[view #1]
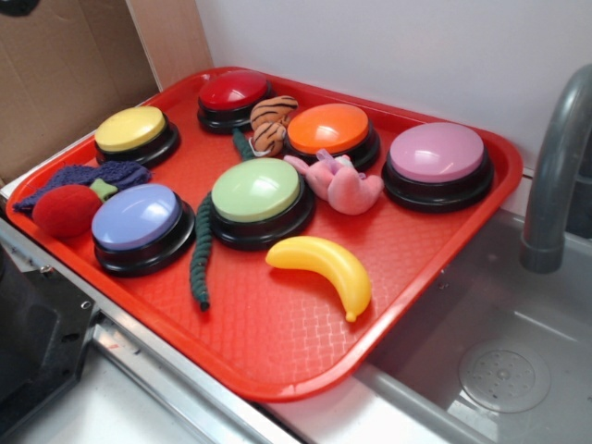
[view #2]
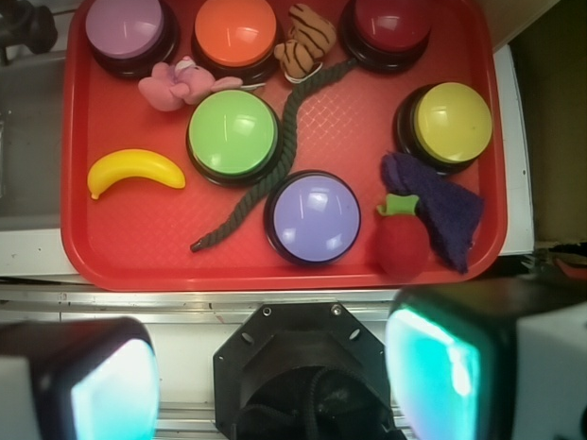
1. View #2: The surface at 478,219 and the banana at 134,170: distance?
About 308 millimeters, straight-line.
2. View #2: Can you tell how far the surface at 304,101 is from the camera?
Roughly 282 millimeters from the viewpoint.
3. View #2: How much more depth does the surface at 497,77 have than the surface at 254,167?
51 millimeters.
